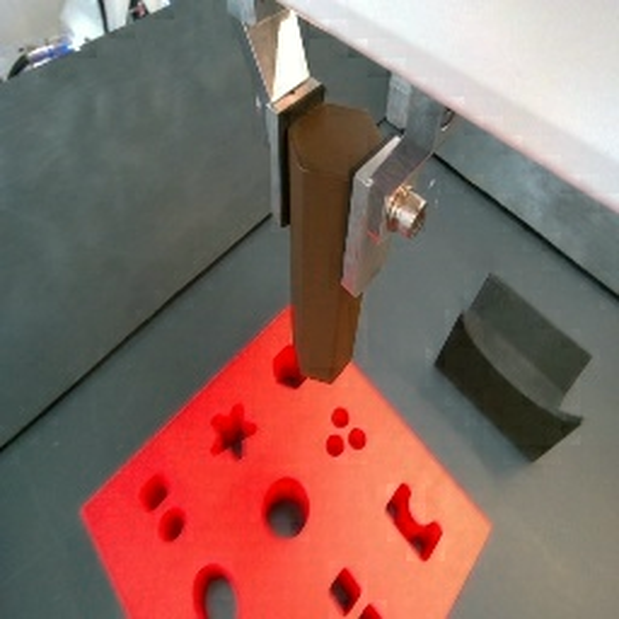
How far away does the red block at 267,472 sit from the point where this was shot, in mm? 309mm
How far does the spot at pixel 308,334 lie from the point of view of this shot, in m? 0.176m
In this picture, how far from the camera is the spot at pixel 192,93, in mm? 428mm
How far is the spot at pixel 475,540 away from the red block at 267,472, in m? 0.169m
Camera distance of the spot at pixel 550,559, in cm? 33.7cm
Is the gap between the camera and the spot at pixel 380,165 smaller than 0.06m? no
